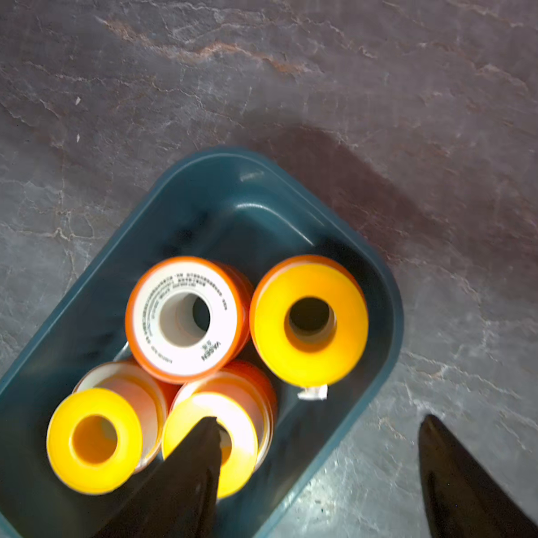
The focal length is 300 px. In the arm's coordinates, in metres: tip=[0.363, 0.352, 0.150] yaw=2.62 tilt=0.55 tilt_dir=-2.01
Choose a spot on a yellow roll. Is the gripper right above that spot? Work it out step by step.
Yellow roll: pixel (313, 359)
Going straight down, the gripper lands at: (323, 381)
Error right in the image ≈ -0.005 m
Error up in the image ≈ 0.010 m
Image right, in the arm's axes = (cos(yaw), sin(yaw)) = (cos(2.62), sin(2.62)) = (-0.867, 0.498)
Image up, in the arm's axes = (-sin(yaw), cos(yaw)) = (-0.498, -0.867)
Move = error right * image right + error up * image up = -0.005 * (-0.867, 0.498) + 0.010 * (-0.498, -0.867) = (-0.001, -0.011) m
New position = tip + move = (0.363, 0.352) + (-0.001, -0.011) = (0.362, 0.341) m
Distance to move = sqrt((-0.001)^2 + (-0.011)^2) = 0.011 m
Lined up (within 0.02 m)? 0.011 < 0.02, so yes
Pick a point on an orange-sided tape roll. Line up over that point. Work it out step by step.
Orange-sided tape roll: pixel (181, 352)
Going straight down, the gripper lands at: (323, 381)
Error right in the image ≈ -0.084 m
Error up in the image ≈ 0.008 m
Image right, in the arm's axes = (cos(yaw), sin(yaw)) = (cos(2.62), sin(2.62)) = (-0.867, 0.498)
Image up, in the arm's axes = (-sin(yaw), cos(yaw)) = (-0.498, -0.867)
Move = error right * image right + error up * image up = -0.084 * (-0.867, 0.498) + 0.008 * (-0.498, -0.867) = (0.069, -0.049) m
New position = tip + move = (0.363, 0.352) + (0.069, -0.049) = (0.432, 0.303) m
Distance to move = sqrt(0.069^2 + (-0.049)^2) = 0.085 m
Lined up to begin with (within 0.02 m)? 0.085 >= 0.02, so no
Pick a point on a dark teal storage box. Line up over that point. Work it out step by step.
Dark teal storage box: pixel (226, 210)
Going straight down, the gripper lands at: (323, 381)
Error right in the image ≈ -0.076 m
Error up in the image ≈ 0.100 m
Image right, in the arm's axes = (cos(yaw), sin(yaw)) = (cos(2.62), sin(2.62)) = (-0.867, 0.498)
Image up, in the arm's axes = (-sin(yaw), cos(yaw)) = (-0.498, -0.867)
Move = error right * image right + error up * image up = -0.076 * (-0.867, 0.498) + 0.100 * (-0.498, -0.867) = (0.016, -0.125) m
New position = tip + move = (0.363, 0.352) + (0.016, -0.125) = (0.379, 0.227) m
Distance to move = sqrt(0.016^2 + (-0.125)^2) = 0.126 m
Lined up to begin with (within 0.02 m)? 0.126 >= 0.02, so no
